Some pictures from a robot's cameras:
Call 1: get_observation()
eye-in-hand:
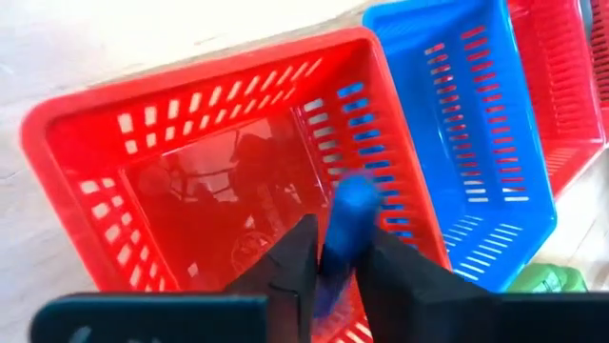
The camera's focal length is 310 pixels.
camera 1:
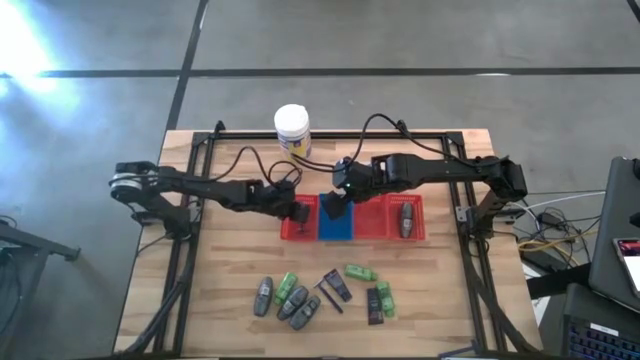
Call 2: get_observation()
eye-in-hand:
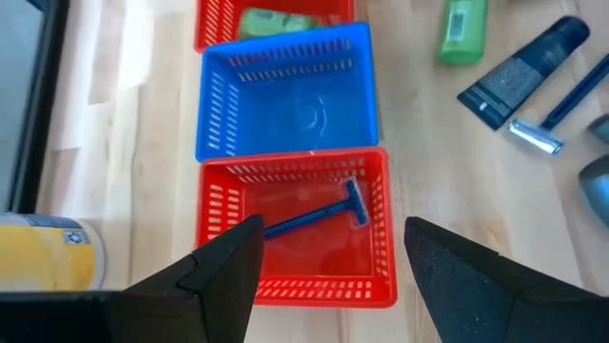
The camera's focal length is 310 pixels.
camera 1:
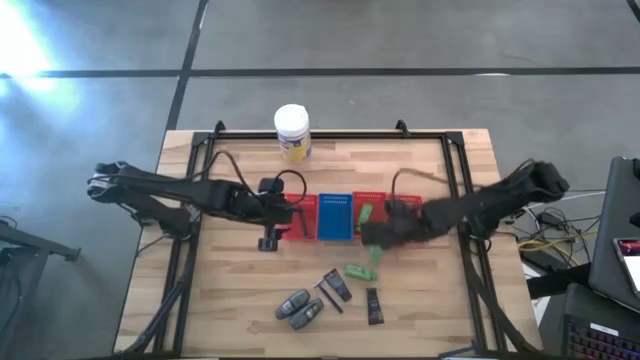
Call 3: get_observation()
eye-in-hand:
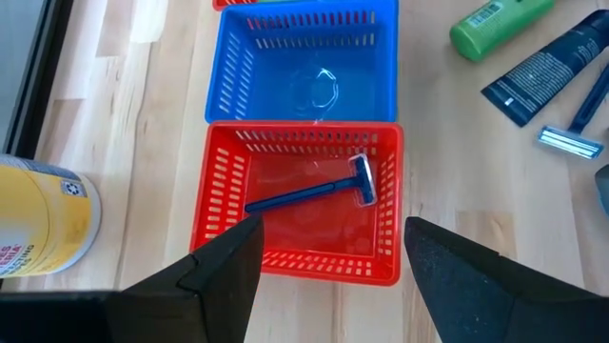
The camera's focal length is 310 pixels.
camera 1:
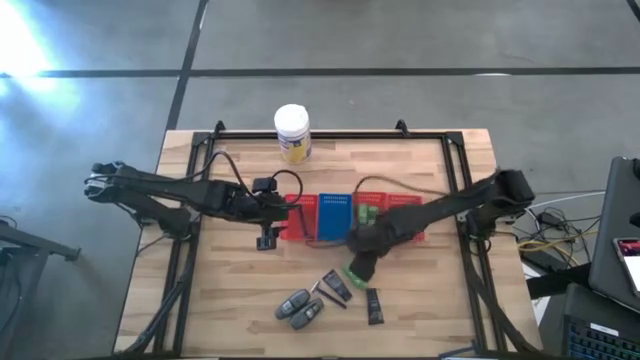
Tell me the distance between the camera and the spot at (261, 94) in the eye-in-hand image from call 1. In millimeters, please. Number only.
123
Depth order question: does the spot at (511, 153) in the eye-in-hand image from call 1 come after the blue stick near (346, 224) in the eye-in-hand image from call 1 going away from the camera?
yes
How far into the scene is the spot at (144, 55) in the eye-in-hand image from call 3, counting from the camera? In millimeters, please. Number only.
358
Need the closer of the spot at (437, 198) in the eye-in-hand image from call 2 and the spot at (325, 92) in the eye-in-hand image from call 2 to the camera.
spot at (437, 198) in the eye-in-hand image from call 2
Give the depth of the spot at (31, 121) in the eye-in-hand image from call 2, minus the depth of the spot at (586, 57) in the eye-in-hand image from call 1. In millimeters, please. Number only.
145
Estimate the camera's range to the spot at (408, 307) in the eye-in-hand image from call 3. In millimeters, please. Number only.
246
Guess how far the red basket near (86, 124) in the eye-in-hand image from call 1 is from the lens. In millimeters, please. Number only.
77
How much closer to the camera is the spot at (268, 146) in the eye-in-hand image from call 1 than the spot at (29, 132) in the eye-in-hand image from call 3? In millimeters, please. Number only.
200
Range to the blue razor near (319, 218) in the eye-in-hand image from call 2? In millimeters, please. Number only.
271
